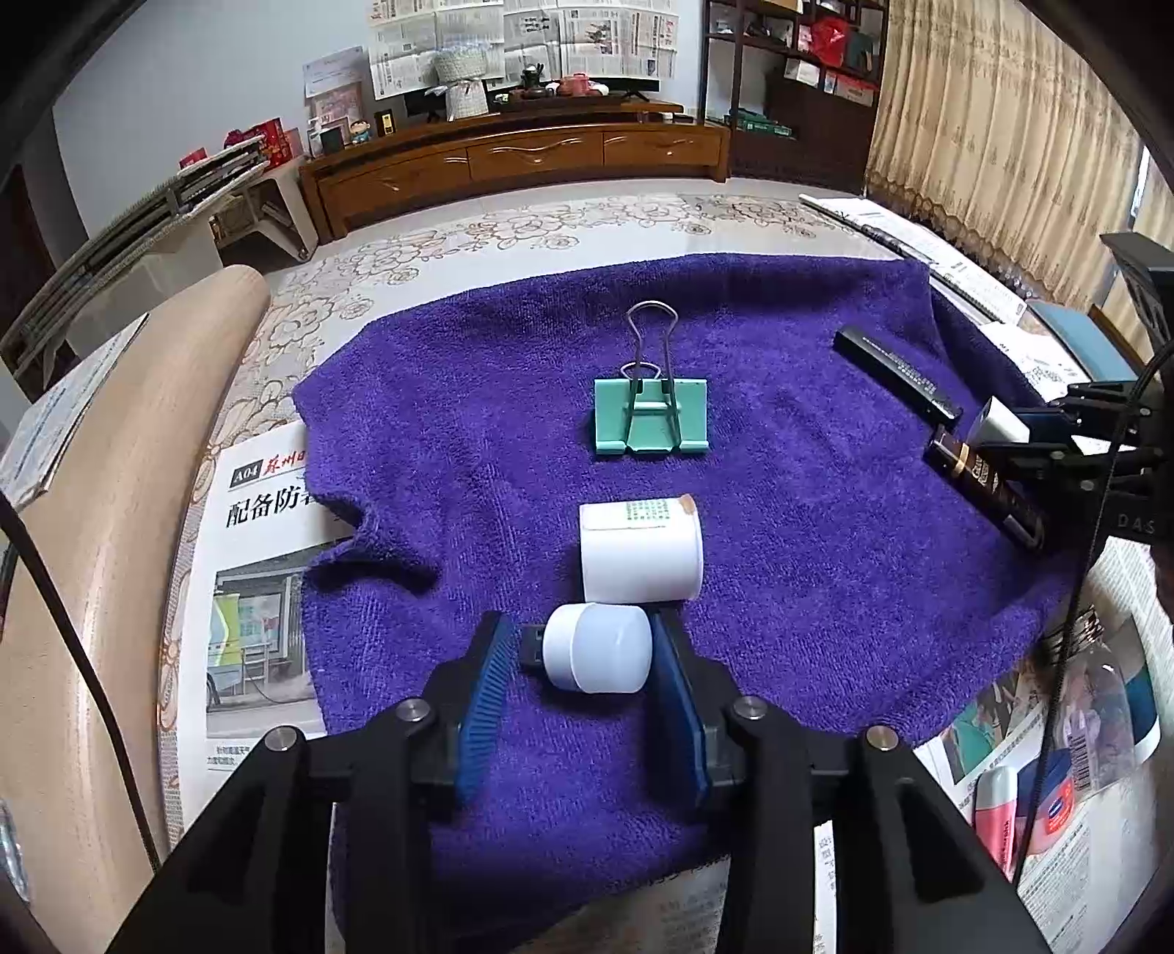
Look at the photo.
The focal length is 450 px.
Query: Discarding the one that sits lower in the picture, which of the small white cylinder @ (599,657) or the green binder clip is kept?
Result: the green binder clip
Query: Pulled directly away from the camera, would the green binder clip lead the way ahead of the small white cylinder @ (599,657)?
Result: yes
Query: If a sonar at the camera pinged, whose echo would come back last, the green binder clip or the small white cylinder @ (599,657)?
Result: the green binder clip
